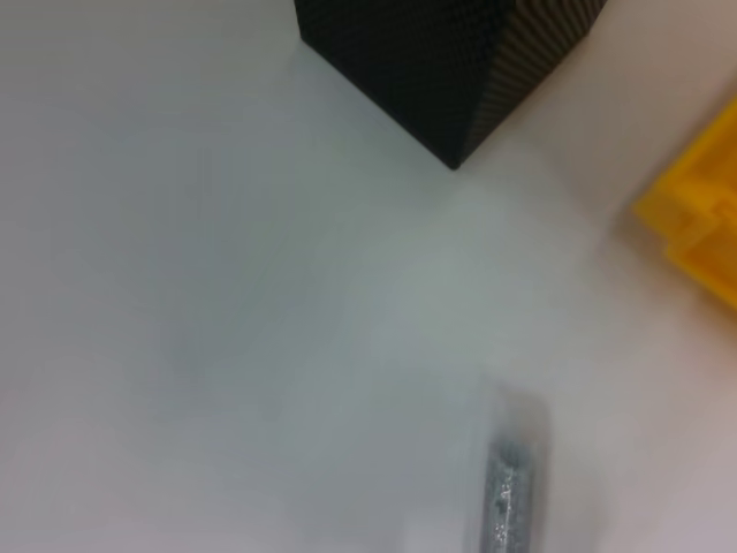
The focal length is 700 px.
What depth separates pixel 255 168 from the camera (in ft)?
0.758

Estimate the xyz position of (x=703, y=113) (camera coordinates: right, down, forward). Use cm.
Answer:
(10.9, -5.5, 23.6)

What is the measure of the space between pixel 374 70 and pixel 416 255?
0.059m

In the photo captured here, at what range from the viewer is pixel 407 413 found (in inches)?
8.48

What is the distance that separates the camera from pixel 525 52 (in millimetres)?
179

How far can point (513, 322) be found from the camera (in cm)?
22.1

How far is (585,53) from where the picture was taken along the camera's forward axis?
0.788ft

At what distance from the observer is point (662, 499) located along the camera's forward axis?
8.30 inches

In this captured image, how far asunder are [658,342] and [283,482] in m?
0.124

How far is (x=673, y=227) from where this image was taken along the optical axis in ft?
0.609

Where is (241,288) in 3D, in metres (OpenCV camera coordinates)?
(-0.043, 0.003, 0.223)

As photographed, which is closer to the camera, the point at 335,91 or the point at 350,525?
the point at 350,525

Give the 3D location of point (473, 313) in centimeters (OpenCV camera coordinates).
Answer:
(3.1, 1.1, 22.2)

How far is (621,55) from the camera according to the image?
240mm

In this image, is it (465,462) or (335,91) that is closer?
(465,462)

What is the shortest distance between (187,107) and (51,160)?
0.047 metres

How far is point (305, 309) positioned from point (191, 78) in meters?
0.089

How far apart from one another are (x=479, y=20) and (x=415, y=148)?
86 mm

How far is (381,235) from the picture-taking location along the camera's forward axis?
0.744 ft

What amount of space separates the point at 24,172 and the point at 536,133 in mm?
169
